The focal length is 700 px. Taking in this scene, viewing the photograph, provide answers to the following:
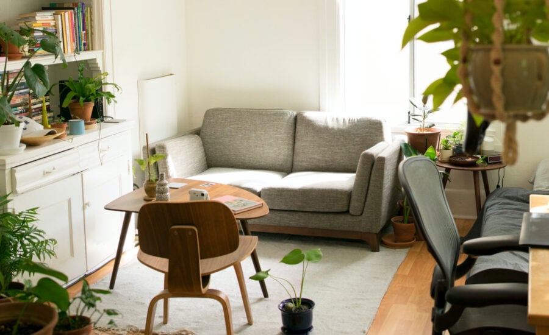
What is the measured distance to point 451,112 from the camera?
574cm

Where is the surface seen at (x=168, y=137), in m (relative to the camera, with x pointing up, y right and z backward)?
(0.24, -0.87, -5.71)

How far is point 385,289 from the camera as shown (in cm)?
409

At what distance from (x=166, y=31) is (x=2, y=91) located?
7.56 feet

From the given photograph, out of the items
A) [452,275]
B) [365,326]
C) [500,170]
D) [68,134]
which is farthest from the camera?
[500,170]

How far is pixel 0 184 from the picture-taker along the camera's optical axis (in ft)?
11.7

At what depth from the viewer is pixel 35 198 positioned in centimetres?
379

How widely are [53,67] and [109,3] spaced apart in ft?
1.94

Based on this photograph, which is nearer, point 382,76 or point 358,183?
point 358,183

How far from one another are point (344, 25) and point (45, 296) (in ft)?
14.4

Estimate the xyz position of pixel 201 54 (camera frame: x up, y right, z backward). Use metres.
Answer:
(0.99, -0.64, -6.09)

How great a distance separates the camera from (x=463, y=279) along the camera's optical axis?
4.23m

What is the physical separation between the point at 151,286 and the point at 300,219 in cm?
119

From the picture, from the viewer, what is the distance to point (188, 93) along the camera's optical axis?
6.19 meters

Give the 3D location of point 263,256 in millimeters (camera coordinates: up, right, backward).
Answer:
(-602, -72, -4695)

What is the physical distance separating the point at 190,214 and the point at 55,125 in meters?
1.60

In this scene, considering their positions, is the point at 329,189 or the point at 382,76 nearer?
the point at 329,189

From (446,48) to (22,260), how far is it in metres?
3.67

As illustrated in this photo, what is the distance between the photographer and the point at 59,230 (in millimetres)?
4020

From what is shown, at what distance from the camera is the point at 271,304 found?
154 inches

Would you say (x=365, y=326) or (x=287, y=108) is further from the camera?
(x=287, y=108)

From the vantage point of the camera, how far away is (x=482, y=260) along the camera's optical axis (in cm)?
316

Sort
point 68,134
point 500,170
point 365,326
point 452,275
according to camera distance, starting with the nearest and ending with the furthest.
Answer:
point 452,275 < point 365,326 < point 68,134 < point 500,170
